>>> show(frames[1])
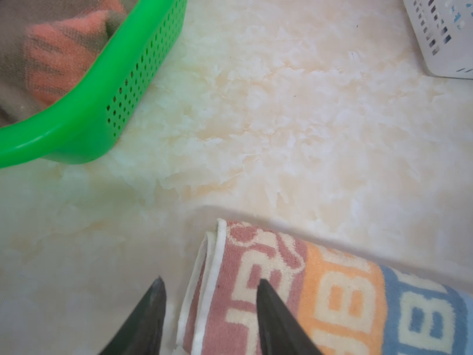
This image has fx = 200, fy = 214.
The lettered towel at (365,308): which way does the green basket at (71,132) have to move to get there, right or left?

Right.

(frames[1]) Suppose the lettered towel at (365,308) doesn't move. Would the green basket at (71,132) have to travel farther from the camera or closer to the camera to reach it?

Farther.

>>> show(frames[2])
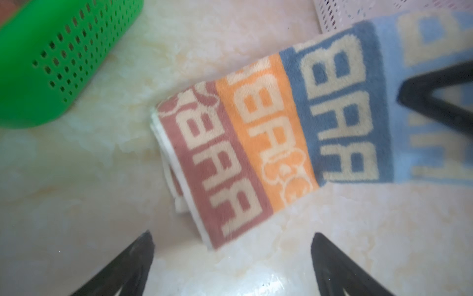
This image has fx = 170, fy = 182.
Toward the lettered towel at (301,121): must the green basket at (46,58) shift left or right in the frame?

Right.

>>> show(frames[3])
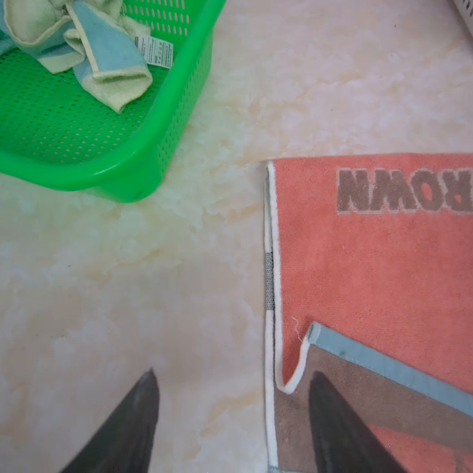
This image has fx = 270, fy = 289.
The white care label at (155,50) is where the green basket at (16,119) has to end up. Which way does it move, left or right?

Right.

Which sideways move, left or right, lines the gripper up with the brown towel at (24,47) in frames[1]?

Left.

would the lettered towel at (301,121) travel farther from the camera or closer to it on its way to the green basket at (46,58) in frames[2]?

Closer.

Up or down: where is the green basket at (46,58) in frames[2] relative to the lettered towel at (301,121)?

Up.

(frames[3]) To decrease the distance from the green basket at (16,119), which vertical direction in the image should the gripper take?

Up.

